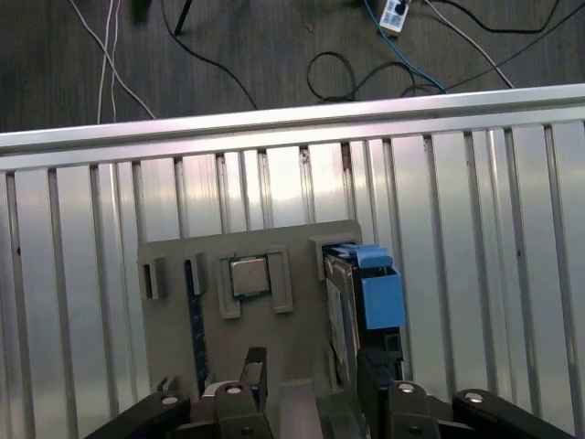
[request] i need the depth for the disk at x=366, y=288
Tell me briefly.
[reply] From the lens, the disk at x=366, y=288 is about 0.183m away.
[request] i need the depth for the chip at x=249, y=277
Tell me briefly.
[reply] From the lens, the chip at x=249, y=277 is about 0.324m away.
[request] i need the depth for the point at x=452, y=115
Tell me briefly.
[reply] From the lens, the point at x=452, y=115 is about 0.353m away.
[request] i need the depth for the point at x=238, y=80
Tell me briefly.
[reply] From the lens, the point at x=238, y=80 is about 1.194m away.
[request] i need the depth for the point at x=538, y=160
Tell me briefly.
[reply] From the lens, the point at x=538, y=160 is about 0.350m away.
